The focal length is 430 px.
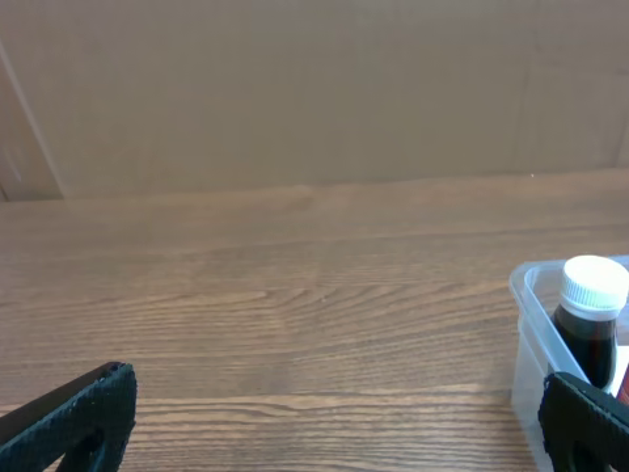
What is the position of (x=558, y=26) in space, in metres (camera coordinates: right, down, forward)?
(0.297, -0.254, 0.498)

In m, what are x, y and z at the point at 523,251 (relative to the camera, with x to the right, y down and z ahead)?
(0.213, 0.015, 0.422)

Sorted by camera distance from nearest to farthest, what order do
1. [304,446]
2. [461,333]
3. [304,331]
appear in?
[304,446]
[461,333]
[304,331]

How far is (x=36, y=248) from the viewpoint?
20.77 inches

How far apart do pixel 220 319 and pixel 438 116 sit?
38.5 cm

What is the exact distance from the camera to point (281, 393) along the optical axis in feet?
0.986

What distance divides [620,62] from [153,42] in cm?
58.5

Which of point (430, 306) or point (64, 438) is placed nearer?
point (64, 438)

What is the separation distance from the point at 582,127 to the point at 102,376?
64.5cm

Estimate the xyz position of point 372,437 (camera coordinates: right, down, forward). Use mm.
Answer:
(37, 126, 264)

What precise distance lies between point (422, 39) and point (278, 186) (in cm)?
27.3

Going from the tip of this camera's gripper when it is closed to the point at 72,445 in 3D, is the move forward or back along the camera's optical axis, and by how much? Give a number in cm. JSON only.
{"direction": "back", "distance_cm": 1.8}

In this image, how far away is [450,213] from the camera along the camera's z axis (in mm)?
506

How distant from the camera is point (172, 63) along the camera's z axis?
546mm

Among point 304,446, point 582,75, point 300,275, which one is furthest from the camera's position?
point 582,75

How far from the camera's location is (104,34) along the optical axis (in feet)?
1.754

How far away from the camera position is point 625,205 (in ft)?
1.590

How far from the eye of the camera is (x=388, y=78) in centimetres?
53.9

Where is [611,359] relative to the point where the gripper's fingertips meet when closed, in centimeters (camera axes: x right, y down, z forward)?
(14.7, 2.9, 11.1)

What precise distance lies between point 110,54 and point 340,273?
40.6cm

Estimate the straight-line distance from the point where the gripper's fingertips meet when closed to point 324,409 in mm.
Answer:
208

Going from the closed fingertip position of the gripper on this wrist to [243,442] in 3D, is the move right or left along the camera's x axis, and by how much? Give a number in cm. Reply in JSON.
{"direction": "left", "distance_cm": 4.9}

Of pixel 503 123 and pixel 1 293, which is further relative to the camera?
pixel 503 123

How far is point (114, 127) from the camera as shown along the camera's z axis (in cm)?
59.4

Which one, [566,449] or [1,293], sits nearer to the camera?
[566,449]

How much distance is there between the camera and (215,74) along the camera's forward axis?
0.550m

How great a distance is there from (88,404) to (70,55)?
0.599 meters
